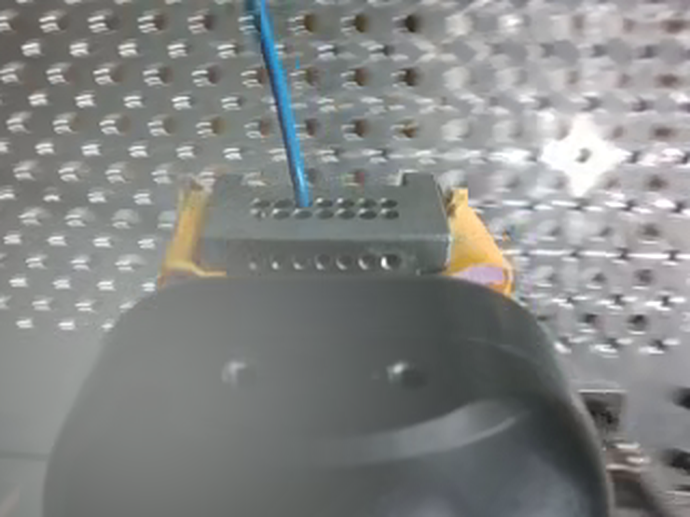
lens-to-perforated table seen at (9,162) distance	0.268m
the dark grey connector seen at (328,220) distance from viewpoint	0.115m
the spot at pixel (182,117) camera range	0.263m
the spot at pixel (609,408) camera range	0.289m
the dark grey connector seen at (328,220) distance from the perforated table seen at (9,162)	0.211m
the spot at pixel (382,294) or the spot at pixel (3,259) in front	the spot at pixel (382,294)
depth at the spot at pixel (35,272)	0.281m
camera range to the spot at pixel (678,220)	0.275m
